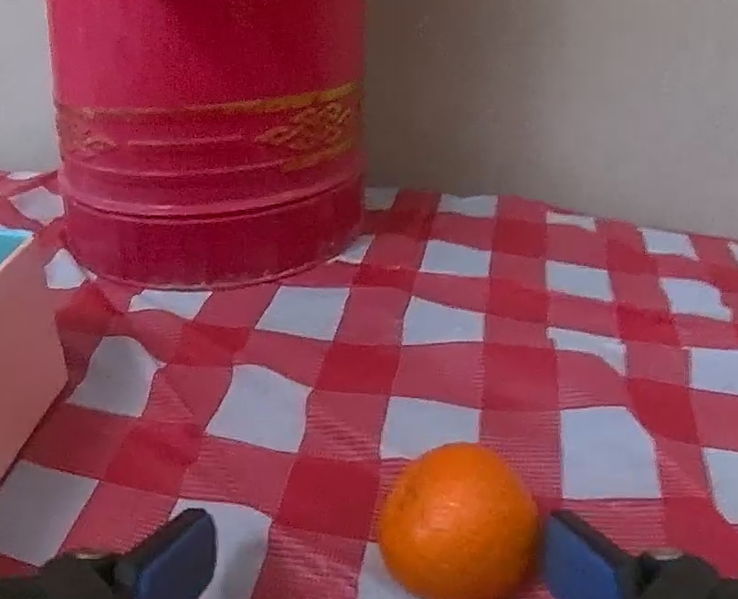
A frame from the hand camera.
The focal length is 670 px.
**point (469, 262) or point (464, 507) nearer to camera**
point (464, 507)

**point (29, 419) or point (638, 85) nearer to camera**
point (29, 419)

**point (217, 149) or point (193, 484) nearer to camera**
point (193, 484)

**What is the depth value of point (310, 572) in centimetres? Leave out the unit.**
15.9

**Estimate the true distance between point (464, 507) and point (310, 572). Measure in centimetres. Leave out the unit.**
4.6

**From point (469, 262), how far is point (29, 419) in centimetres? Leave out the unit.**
19.0

